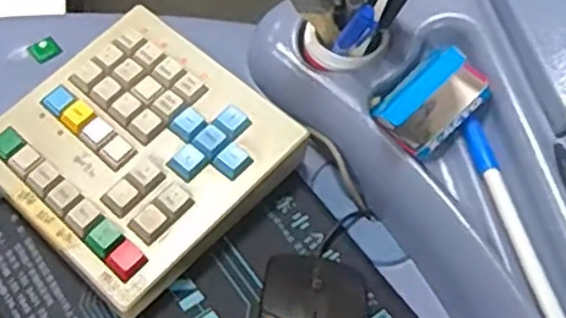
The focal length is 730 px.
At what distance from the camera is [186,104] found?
0.457 meters

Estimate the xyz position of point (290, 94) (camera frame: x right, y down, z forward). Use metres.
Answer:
(0.004, -0.044, 0.506)

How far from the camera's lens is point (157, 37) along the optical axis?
48.4 centimetres

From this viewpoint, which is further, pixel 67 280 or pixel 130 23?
pixel 130 23

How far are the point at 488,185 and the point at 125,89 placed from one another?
226mm

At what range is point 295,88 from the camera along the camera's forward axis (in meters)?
0.505

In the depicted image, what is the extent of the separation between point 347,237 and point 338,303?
5.7 cm

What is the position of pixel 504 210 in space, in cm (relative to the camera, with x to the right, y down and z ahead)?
(12.0, 2.8, 42.8)

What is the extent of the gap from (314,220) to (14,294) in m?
0.189

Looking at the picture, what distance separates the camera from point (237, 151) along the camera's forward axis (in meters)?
0.441

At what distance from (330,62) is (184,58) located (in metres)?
0.095

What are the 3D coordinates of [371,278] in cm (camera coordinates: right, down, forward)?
(5.1, 7.1, 45.1)

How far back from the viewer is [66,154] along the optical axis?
1.443 ft

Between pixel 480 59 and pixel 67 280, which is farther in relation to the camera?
pixel 480 59

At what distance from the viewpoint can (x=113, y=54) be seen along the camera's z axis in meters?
0.477

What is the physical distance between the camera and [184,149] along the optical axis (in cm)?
44.3

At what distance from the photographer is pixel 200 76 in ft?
1.545

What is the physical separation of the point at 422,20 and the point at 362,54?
0.047m

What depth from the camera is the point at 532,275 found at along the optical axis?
1.352ft

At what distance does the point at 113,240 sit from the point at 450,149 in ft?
0.677
